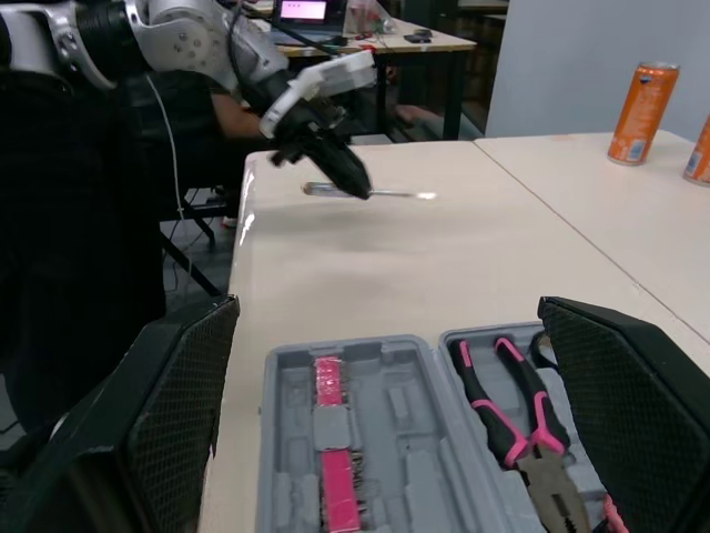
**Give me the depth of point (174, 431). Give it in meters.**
0.066 meters

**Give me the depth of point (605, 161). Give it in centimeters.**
67.0 centimeters

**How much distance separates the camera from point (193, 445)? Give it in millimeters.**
73 millimeters

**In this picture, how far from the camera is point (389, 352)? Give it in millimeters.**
323 millimeters

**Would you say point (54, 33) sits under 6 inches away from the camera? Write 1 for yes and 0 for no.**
0

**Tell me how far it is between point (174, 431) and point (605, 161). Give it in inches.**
29.7 inches

